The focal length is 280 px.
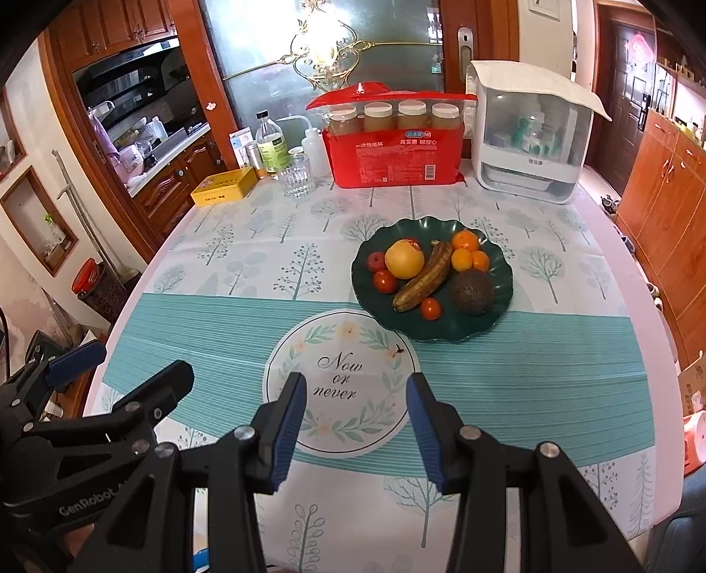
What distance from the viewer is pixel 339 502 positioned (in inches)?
9.32

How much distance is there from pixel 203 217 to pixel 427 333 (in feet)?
2.124

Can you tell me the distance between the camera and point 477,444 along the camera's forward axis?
6.7 cm

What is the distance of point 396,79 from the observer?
1.874 ft

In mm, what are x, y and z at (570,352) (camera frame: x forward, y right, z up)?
(299, 309, -87)

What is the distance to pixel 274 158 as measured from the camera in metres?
0.668

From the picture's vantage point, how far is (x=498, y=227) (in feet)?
1.555

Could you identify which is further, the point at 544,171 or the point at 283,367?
the point at 544,171

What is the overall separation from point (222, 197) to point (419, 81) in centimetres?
60.9

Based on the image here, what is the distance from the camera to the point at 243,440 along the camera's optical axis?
2.70 inches

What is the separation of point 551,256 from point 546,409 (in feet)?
0.931

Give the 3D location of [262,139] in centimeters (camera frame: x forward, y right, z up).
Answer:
(63.7, -23.8, 39.4)

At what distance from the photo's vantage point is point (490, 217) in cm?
49.4

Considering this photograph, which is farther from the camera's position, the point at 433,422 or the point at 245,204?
the point at 245,204

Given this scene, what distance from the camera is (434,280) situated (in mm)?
367

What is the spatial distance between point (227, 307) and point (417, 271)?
0.313m

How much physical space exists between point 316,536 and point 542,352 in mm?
369

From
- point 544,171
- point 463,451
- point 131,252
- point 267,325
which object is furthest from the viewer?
point 131,252

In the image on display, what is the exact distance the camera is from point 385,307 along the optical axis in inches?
14.92

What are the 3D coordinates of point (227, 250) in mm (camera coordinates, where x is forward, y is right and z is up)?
(542, -262, 79)

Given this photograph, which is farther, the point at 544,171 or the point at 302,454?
the point at 544,171

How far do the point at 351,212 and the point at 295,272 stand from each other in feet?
0.599

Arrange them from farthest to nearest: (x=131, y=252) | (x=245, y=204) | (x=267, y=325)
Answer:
(x=131, y=252) > (x=245, y=204) > (x=267, y=325)
